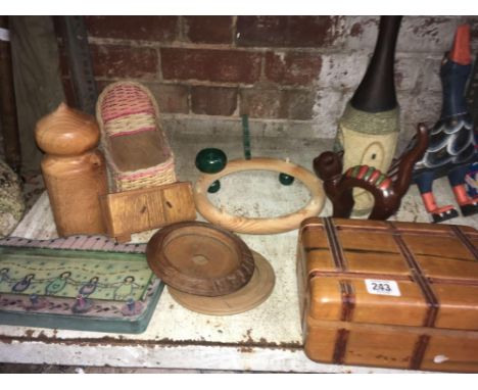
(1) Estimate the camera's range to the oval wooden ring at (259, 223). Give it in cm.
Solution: 113.6 cm
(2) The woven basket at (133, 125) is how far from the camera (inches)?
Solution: 47.1 in
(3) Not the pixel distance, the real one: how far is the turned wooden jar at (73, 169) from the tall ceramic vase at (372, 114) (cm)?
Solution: 50.4 cm
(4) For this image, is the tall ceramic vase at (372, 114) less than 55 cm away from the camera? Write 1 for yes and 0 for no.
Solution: 0
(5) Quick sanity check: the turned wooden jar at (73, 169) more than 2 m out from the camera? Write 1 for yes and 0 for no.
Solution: 0
